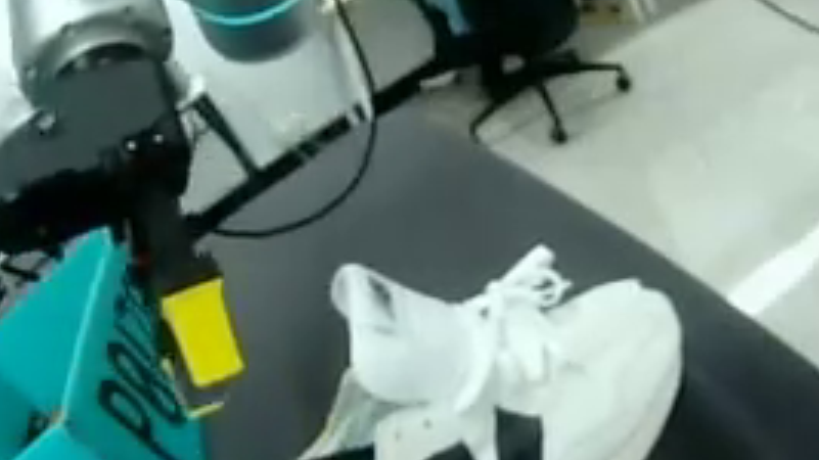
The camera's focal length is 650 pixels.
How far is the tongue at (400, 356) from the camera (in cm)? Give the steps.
Actual size ≈ 5.4 cm
Edge pixels: (400, 286), (400, 403)
Size in pixels = 403 - 286 = 117 px
Depth = focal length × actual size / size in pixels = 650 × 5.4 / 117 = 30.0 cm
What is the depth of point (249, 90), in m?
2.919
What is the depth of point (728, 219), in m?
1.617
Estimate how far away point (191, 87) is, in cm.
252.9
